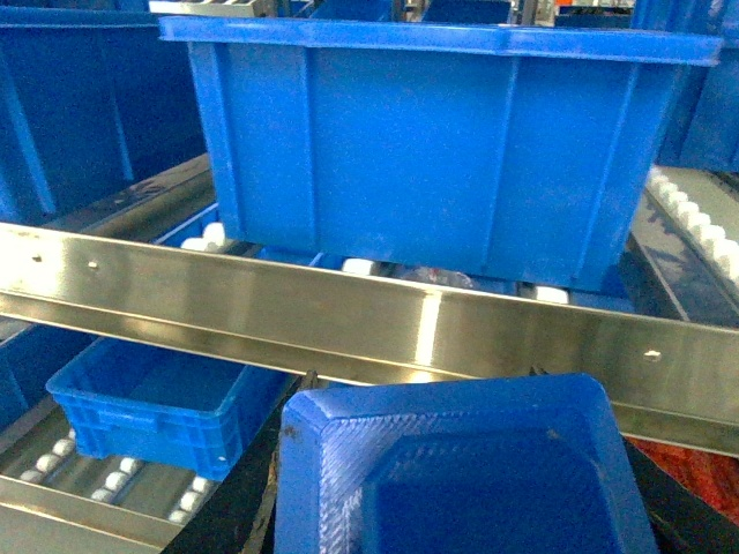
camera depth of the spot at (537, 210) - 321 millimetres
the bottom shelf at (105, 491) vs the spot at (301, 416) farther - The bottom shelf at (105, 491)
the spot at (69, 184) distance from viewpoint - 422 millimetres
the spot at (465, 448) depth estimate - 62 millimetres
the spot at (301, 416) to the bottom shelf at (105, 491) dist - 885 millimetres
the spot at (74, 97) range from camera - 412 millimetres
range delta the spot at (141, 335) minus the spot at (437, 83) - 92 millimetres
